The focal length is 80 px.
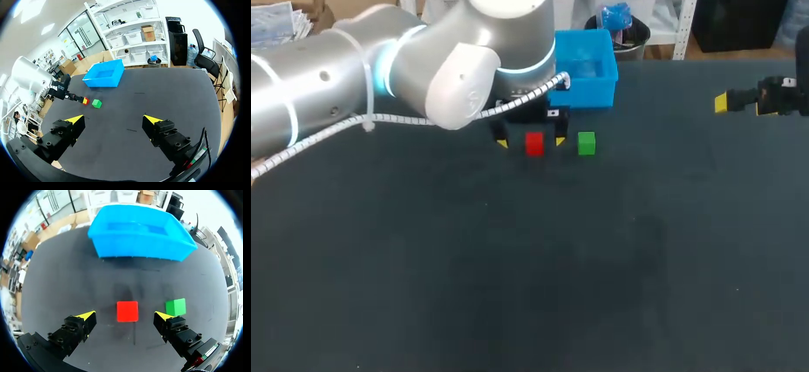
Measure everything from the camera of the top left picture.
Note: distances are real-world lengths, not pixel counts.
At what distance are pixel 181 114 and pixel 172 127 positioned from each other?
0.22 m

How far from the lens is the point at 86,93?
0.48m

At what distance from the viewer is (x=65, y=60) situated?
2975 millimetres

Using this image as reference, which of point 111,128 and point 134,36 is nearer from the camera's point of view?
point 111,128

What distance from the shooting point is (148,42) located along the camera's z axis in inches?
43.63

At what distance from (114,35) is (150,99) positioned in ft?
4.92

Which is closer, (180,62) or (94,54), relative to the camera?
(180,62)

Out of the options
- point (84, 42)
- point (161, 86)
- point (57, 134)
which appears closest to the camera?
point (57, 134)

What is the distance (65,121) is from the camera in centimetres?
7.0

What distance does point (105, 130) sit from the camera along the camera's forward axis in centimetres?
27.7

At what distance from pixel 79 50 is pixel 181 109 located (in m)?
4.74

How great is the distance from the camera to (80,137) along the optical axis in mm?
284

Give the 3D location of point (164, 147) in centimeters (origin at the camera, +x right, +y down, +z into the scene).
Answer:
(4.2, 5.2, 4.7)

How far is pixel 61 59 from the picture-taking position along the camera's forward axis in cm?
330.1

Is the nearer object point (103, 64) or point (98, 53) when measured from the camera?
point (103, 64)

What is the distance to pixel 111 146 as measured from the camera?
8.79 inches

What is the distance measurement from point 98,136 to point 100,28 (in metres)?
1.61

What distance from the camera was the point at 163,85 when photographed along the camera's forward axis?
31.2 cm

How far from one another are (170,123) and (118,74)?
1.240ft

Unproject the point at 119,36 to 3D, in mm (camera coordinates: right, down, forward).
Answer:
(38, -901, 1197)

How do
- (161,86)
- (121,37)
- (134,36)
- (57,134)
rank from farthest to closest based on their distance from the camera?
(121,37)
(134,36)
(161,86)
(57,134)

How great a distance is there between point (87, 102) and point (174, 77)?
460 millimetres

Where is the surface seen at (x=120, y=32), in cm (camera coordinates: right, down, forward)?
(7.6, -129.7, 151.3)
